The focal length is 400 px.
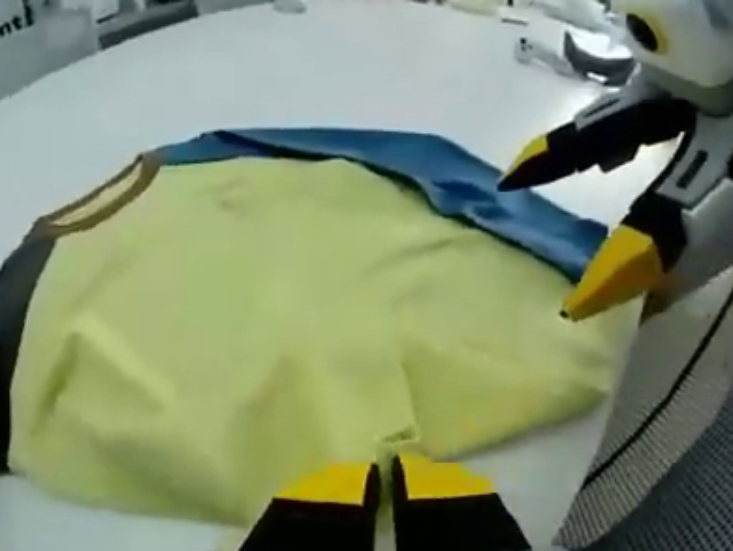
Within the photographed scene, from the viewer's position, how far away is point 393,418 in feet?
0.61

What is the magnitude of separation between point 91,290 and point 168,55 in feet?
2.10

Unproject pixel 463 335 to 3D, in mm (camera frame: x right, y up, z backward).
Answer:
(56, -35, -224)

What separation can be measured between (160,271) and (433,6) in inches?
52.35

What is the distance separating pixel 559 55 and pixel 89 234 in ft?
2.72

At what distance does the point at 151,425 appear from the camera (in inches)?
6.69

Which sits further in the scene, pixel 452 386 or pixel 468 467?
pixel 452 386

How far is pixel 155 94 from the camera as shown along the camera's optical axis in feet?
1.55

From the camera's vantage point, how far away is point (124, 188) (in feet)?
1.00

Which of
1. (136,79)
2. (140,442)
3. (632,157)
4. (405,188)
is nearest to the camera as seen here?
(140,442)

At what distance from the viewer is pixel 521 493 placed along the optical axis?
0.16m

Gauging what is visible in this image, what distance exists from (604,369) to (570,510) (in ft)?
0.31

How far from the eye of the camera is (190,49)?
2.138 feet

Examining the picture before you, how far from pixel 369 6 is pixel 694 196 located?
119.8cm

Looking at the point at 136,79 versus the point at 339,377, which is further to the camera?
the point at 136,79

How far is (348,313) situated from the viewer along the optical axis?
9.10 inches

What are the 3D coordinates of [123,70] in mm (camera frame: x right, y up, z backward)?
(-470, 393, -586)

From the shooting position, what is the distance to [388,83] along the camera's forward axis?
50.2 centimetres

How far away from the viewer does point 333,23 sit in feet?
2.63

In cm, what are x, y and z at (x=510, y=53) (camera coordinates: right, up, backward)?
(30.5, 47.9, -72.3)

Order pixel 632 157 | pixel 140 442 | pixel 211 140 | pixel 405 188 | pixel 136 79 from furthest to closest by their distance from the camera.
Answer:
1. pixel 136 79
2. pixel 211 140
3. pixel 405 188
4. pixel 632 157
5. pixel 140 442

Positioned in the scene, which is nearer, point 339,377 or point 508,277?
point 339,377

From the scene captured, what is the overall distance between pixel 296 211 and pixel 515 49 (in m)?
0.67
